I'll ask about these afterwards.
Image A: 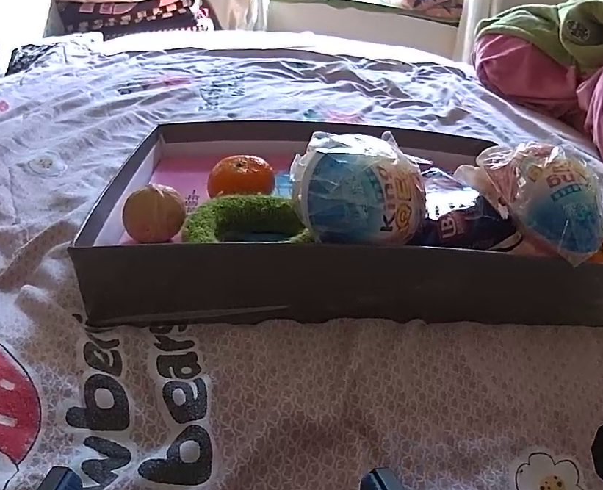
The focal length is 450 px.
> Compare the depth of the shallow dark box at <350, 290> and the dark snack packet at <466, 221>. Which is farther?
dark snack packet
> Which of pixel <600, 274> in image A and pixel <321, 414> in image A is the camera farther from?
pixel <600, 274> in image A
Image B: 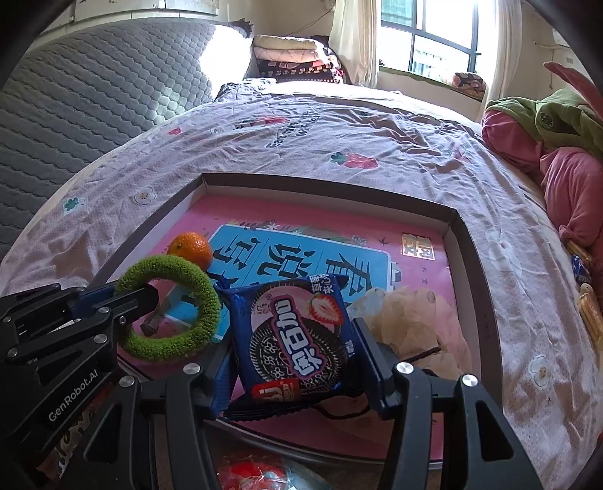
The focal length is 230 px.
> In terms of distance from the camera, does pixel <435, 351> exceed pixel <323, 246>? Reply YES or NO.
NO
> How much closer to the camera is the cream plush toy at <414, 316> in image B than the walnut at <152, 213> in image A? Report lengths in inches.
4.7
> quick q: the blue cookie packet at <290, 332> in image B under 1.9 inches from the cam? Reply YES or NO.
NO
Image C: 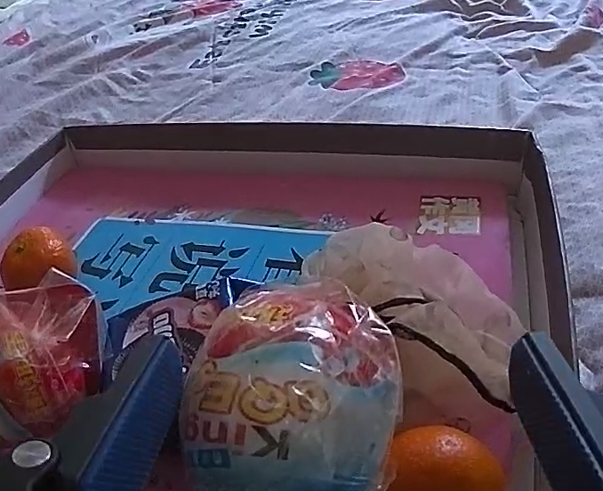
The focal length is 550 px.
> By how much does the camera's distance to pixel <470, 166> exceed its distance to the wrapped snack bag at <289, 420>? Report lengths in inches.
6.8
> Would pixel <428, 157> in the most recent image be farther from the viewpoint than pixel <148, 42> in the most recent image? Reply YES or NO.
NO
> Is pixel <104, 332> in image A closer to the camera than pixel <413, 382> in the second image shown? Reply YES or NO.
NO
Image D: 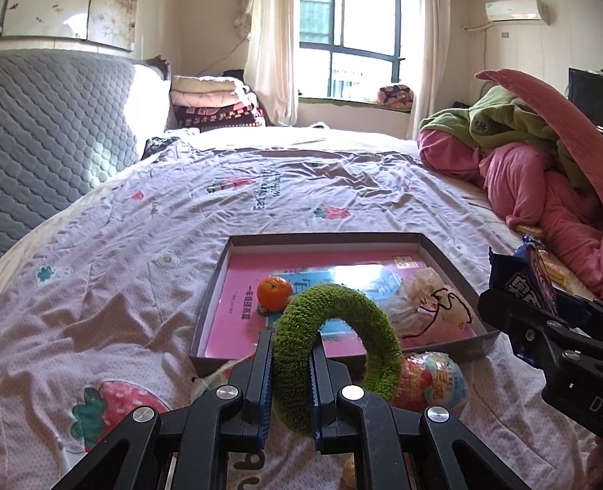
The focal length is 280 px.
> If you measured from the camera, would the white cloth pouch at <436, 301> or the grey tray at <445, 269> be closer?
white cloth pouch
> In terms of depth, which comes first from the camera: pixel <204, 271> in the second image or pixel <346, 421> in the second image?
pixel <346, 421> in the second image
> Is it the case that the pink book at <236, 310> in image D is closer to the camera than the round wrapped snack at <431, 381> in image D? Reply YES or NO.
NO
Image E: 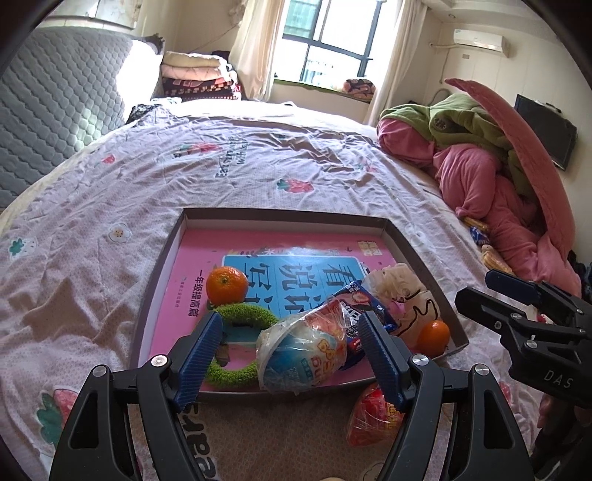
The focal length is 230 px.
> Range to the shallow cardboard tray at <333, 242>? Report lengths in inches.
12.2
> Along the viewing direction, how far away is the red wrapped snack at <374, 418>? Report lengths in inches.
4.6
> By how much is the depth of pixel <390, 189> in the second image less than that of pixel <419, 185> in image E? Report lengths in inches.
13.5
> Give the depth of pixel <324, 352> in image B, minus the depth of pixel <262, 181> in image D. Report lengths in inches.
-22.4
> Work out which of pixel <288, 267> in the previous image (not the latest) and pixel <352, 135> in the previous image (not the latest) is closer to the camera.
pixel <288, 267> in the previous image (not the latest)
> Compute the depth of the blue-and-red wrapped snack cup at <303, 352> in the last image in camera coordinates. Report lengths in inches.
4.8
